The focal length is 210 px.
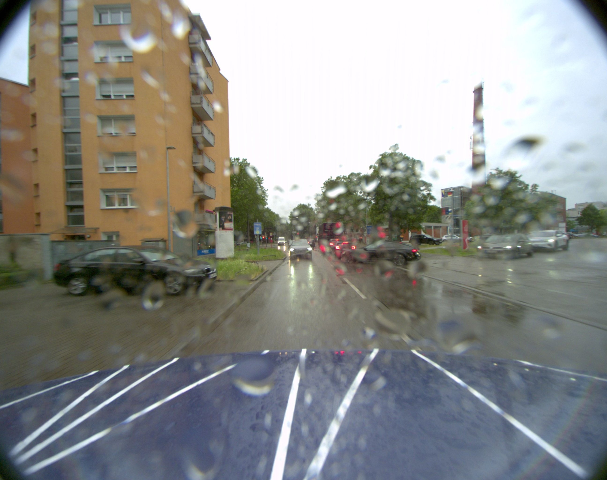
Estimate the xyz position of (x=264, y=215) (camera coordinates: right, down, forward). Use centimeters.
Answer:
(-1116, -742, 5941)

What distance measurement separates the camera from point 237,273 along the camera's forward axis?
9201 millimetres

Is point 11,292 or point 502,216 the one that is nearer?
point 11,292

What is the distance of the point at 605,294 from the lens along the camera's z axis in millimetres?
5472

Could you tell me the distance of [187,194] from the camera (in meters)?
18.9

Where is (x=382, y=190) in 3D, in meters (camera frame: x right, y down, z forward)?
(5.86, -3.89, 16.03)

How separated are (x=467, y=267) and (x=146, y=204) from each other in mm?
21455

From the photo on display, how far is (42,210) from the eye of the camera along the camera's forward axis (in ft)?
55.3

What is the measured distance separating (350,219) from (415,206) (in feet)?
105

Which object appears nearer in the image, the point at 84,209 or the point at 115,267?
the point at 115,267

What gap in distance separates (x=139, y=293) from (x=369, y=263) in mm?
10967

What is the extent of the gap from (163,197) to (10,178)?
12040 millimetres

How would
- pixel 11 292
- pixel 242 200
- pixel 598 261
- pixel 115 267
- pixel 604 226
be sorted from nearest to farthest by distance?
1. pixel 115 267
2. pixel 11 292
3. pixel 598 261
4. pixel 242 200
5. pixel 604 226

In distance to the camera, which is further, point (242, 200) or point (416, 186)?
point (242, 200)

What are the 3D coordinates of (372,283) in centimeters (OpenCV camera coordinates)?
(259, 155, 815)

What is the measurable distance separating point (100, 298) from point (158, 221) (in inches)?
449

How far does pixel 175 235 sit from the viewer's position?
17.3 meters

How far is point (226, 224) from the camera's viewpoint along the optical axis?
16.3 meters

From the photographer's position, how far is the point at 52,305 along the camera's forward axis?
574 centimetres

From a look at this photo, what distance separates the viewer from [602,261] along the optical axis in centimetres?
1127

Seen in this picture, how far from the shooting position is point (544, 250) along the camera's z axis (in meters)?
15.2

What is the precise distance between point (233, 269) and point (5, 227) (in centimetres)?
2048

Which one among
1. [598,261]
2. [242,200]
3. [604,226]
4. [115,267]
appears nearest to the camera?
[115,267]
